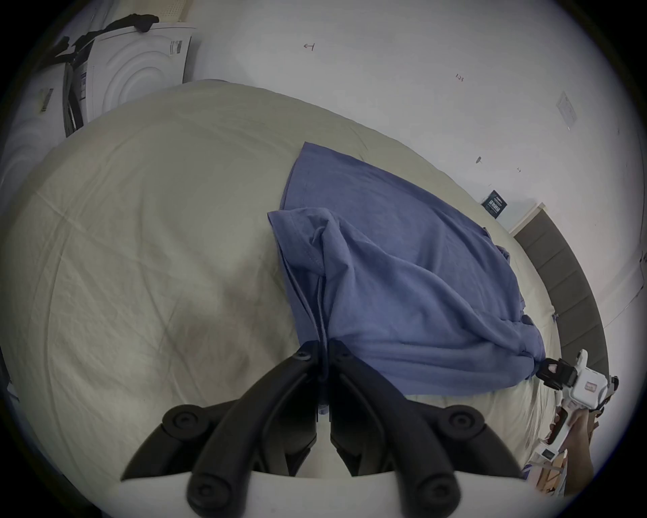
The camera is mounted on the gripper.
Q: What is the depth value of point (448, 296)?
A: 18.9 cm
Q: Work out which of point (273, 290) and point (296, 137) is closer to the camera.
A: Point (273, 290)
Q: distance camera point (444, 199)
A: 42.3 cm
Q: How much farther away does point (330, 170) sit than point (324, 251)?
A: 9.9 cm
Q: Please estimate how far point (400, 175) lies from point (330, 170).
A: 20.7 cm
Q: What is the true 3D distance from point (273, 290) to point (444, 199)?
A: 49.0 cm
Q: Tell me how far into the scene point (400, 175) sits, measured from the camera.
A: 37.6 cm
